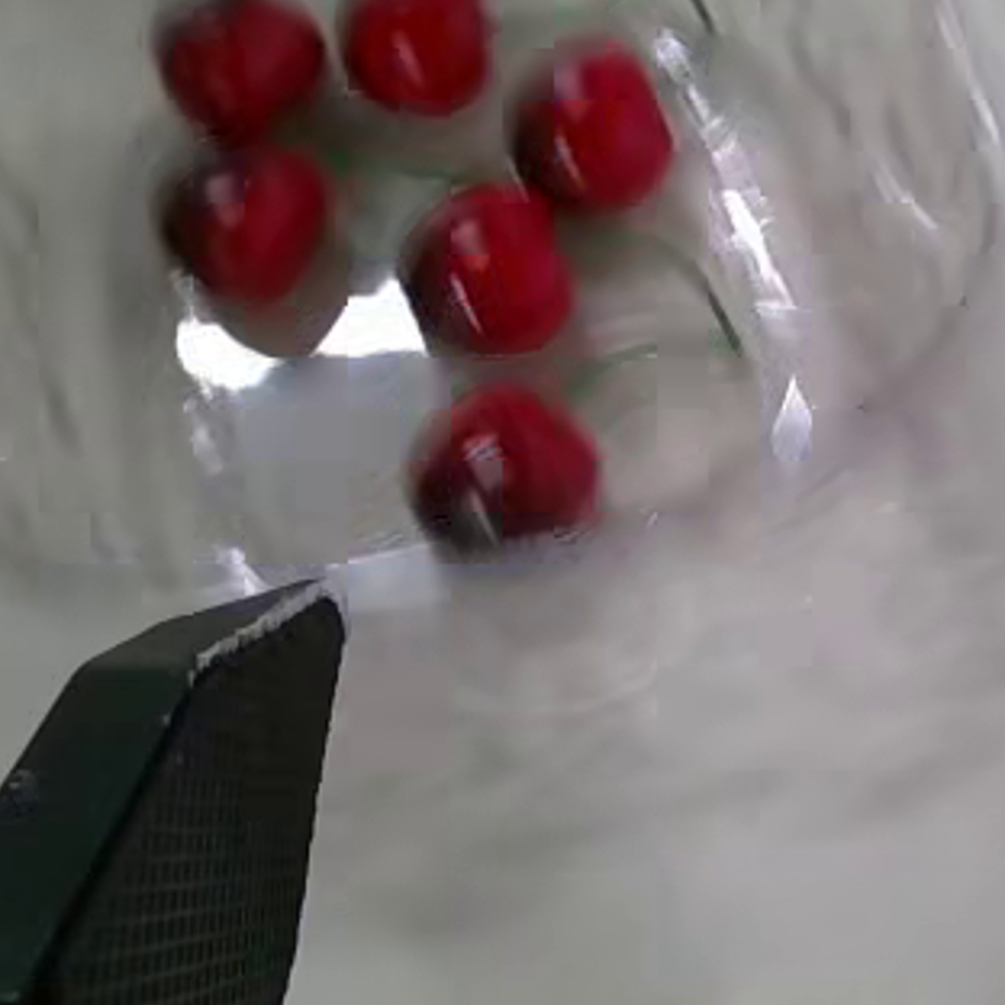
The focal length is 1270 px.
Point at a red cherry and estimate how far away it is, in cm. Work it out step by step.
Position in the image: (417, 27)
Edges: (346, 32), (491, 32)
Span in the image = 491 - 346 = 145 px
Actual span ~ 2.8 cm
Depth = focal length * actual span / span in the image = 1270 * 2.8 / 145 = 24.5 cm
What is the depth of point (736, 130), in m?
0.259
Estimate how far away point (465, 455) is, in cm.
21.5
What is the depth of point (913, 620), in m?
0.233
